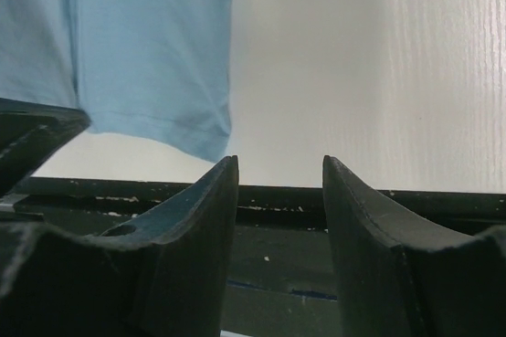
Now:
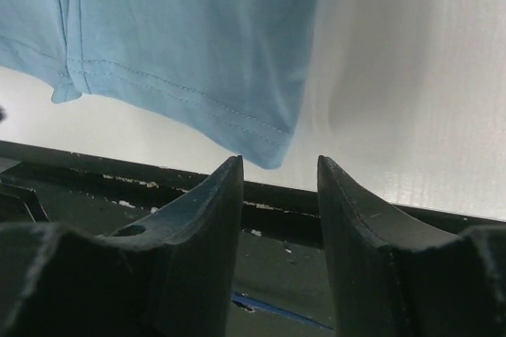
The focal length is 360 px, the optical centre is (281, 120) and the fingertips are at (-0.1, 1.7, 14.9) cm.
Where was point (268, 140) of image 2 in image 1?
[216, 144]
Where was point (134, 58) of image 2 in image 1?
[126, 106]
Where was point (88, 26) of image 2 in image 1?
[91, 92]
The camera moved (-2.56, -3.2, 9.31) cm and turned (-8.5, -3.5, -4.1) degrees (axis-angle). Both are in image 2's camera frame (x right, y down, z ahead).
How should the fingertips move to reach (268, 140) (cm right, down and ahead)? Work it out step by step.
Same point in image 1: (216, 144)
Lens distortion: small
Without the rotation = (216, 144) rotated by (8.5, 3.5, 4.1) degrees = (239, 87)
Disparity in y = 87 - 140 = -53 px
Pixels from centre = 87 - 120 = -33 px
Depth = (focal length * move down - pixels from centre * move ahead) / disparity = (360 * (-3.2) - (-33) * 9.31) / (-53) = (-1152 - (-307.23)) / (-53) = -844.77 / (-53) = 15.9 cm
Right of the camera = (x - centre x) * depth / focal length = (268 - 281) * 15.9 / 360 = -0.6 cm
Down from the camera = (y - centre y) * depth / focal length = (140 - 120) * 15.9 / 360 = 0.9 cm
Offset = (right, down, depth) - fingertips = (-0.6, 0.9, 15.9) - (-0.1, 1.7, 14.9) = (-0.5, -0.8, 1.0) cm
Is that point where the fingertips would close? maybe
